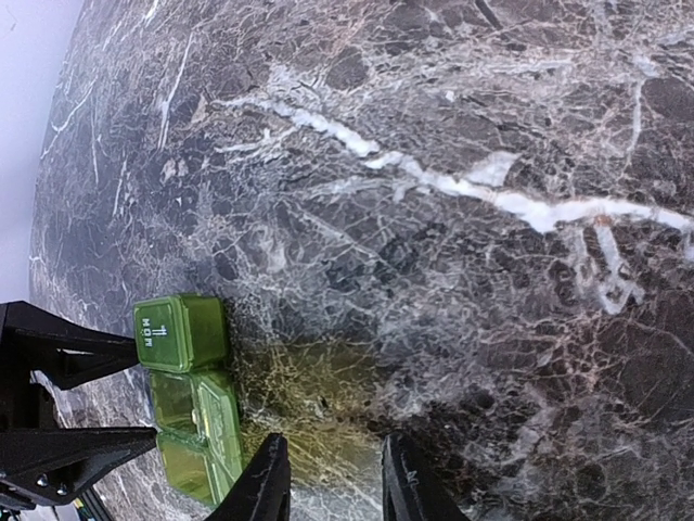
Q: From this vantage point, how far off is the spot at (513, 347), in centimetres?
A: 8.2 cm
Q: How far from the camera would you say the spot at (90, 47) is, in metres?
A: 0.323 m
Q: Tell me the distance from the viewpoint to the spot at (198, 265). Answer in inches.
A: 6.1 in
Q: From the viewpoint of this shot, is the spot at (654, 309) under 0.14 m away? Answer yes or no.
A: Yes
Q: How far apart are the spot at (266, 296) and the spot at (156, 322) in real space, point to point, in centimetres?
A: 4.6 cm
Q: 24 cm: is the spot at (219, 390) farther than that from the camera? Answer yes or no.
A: No
